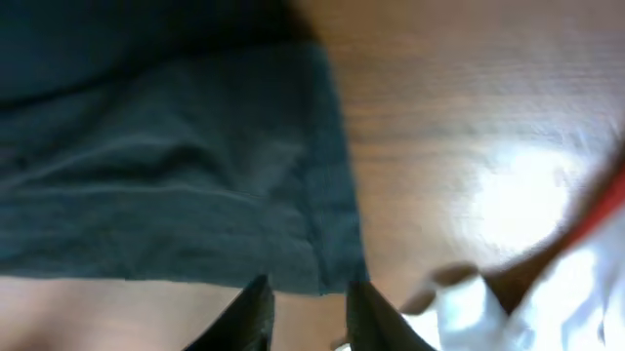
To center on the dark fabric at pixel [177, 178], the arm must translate left.
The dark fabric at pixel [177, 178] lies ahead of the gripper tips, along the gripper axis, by 0.072 meters.
